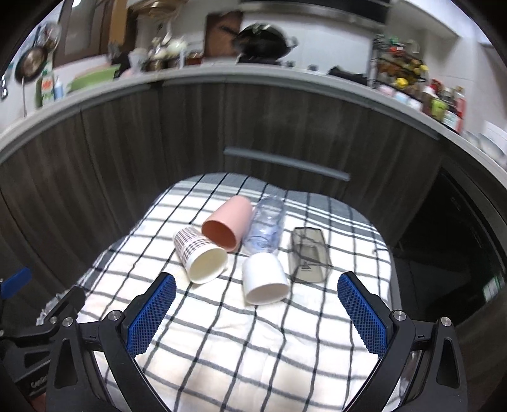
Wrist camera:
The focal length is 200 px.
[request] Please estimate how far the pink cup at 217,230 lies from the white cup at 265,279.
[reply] Just about 6.0 inches.
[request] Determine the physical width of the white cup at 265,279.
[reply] I'd put it at 2.5 inches.
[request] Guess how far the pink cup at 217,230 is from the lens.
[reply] Roughly 14.5 inches from the viewpoint.
